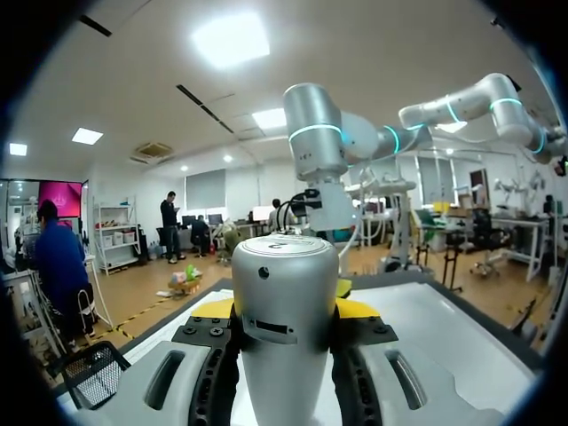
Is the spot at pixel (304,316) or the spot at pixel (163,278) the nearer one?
The spot at pixel (304,316)
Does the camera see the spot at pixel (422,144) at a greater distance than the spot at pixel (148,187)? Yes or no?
No
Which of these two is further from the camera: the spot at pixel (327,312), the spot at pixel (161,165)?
The spot at pixel (161,165)
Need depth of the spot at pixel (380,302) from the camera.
Roughly 356 millimetres
